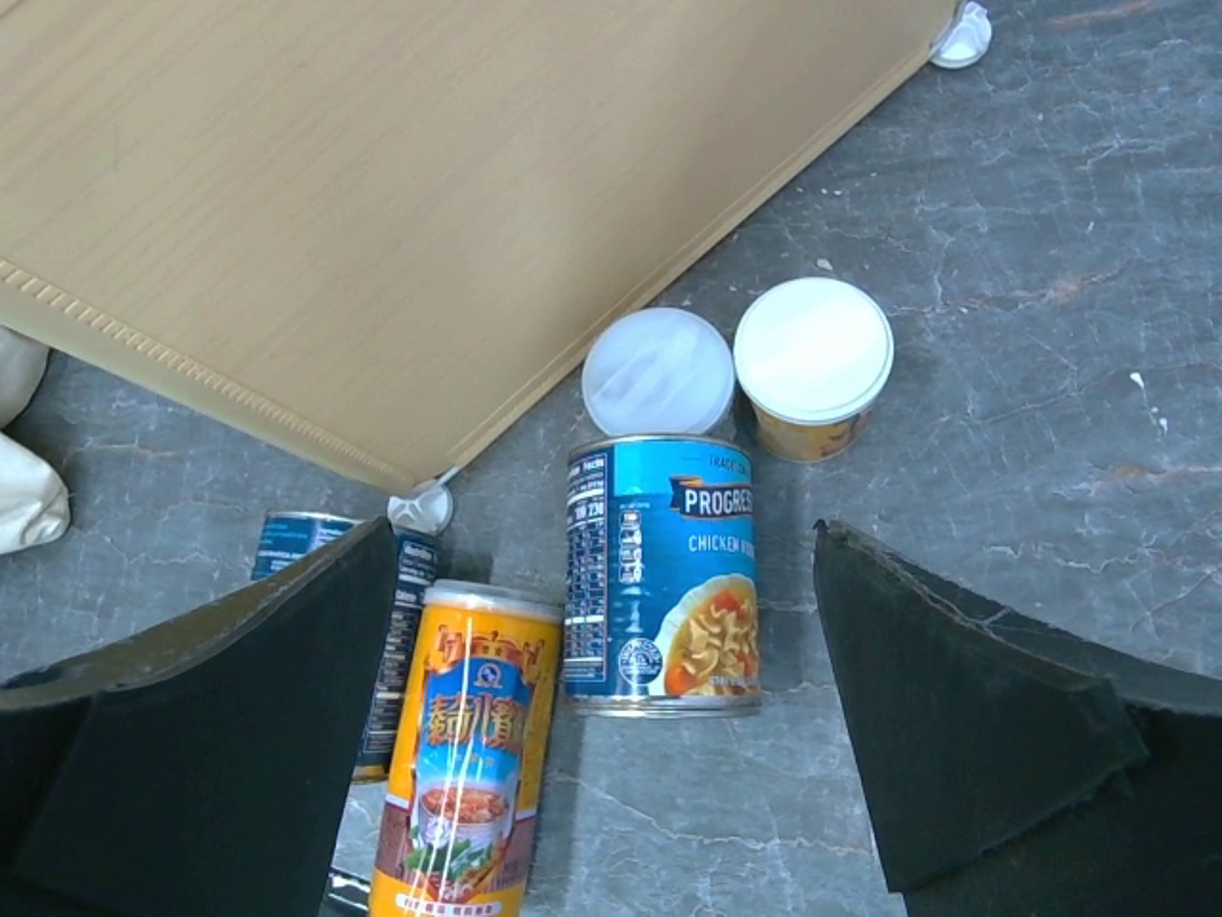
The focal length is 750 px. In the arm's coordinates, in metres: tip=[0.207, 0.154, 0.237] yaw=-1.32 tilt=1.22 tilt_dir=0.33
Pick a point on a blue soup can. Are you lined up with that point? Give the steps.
Blue soup can: pixel (659, 610)
Where the gripper would land if it went straight down: (683, 623)
Error right in the image ≈ -0.009 m
Error up in the image ≈ 0.005 m
Image right, in the arm's axes = (cos(yaw), sin(yaw)) = (cos(-1.32), sin(-1.32)) = (0.248, -0.969)
Image up, in the arm's axes = (-sin(yaw), cos(yaw)) = (0.969, 0.248)
Move = error right * image right + error up * image up = -0.009 * (0.248, -0.969) + 0.005 * (0.969, 0.248) = (0.003, 0.010) m
Goal = tip + move = (0.207, 0.154) + (0.003, 0.010) = (0.210, 0.164) m
Distance to move = sqrt(0.003^2 + 0.010^2) = 0.010 m
Lined up (within 0.02 m)? 0.010 < 0.02, so yes
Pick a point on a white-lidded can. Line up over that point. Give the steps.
White-lidded can: pixel (812, 342)
Where the gripper would land if it went straight down: (683, 623)
Error right in the image ≈ 0.057 m
Error up in the image ≈ 0.115 m
Image right, in the arm's axes = (cos(yaw), sin(yaw)) = (cos(-1.32), sin(-1.32)) = (0.248, -0.969)
Image up, in the arm's axes = (-sin(yaw), cos(yaw)) = (0.969, 0.248)
Move = error right * image right + error up * image up = 0.057 * (0.248, -0.969) + 0.115 * (0.969, 0.248) = (0.126, -0.027) m
Goal = tip + move = (0.207, 0.154) + (0.126, -0.027) = (0.333, 0.127) m
Distance to move = sqrt(0.126^2 + (-0.027)^2) = 0.129 m
Lined up before moving (within 0.02 m)? 0.129 >= 0.02, so no
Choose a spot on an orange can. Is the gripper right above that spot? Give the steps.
Orange can: pixel (455, 839)
Where the gripper would land if it went straight down: (683, 623)
Error right in the image ≈ -0.096 m
Error up in the image ≈ -0.082 m
Image right, in the arm's axes = (cos(yaw), sin(yaw)) = (cos(-1.32), sin(-1.32)) = (0.248, -0.969)
Image up, in the arm's axes = (-sin(yaw), cos(yaw)) = (0.969, 0.248)
Move = error right * image right + error up * image up = -0.096 * (0.248, -0.969) + (-0.082) * (0.969, 0.248) = (-0.103, 0.073) m
Goal = tip + move = (0.207, 0.154) + (-0.103, 0.073) = (0.104, 0.227) m
Distance to move = sqrt((-0.103)^2 + 0.073^2) = 0.126 m
Lined up (within 0.02 m)? 0.126 >= 0.02, so no
